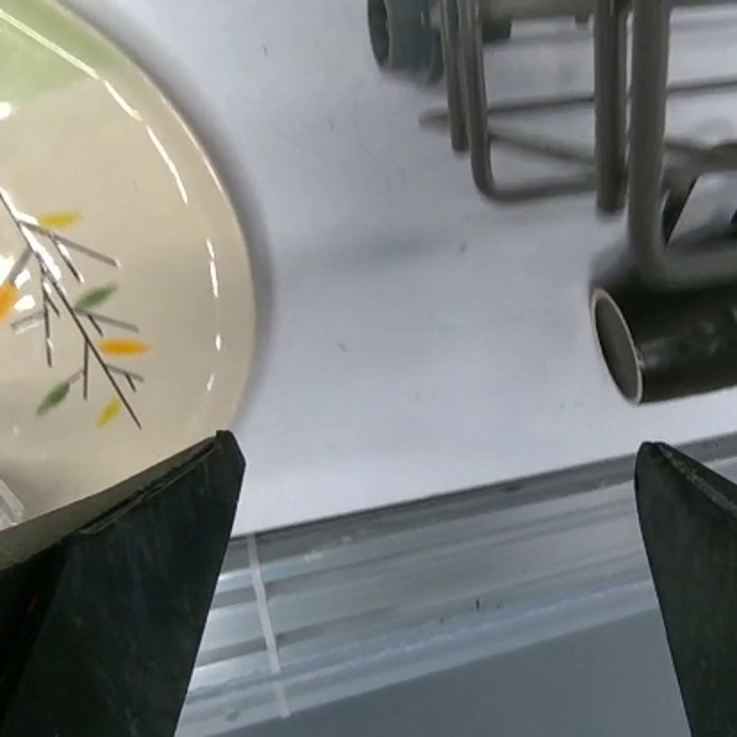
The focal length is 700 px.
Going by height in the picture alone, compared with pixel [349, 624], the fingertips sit higher.
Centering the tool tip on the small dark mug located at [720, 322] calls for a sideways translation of 3.8 inches right.
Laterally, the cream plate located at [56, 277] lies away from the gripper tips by 4.8 inches left.
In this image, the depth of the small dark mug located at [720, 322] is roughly 9.9 inches.
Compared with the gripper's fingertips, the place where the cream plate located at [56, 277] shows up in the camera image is higher.
